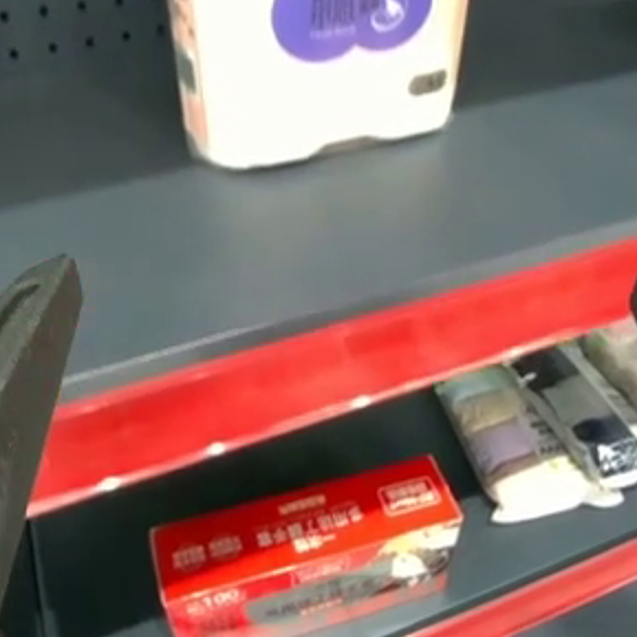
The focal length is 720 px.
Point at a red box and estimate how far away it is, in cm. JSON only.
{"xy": [281, 565], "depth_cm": 55.8}
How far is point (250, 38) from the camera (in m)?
0.349
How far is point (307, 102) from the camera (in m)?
0.380
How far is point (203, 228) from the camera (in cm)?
36.4
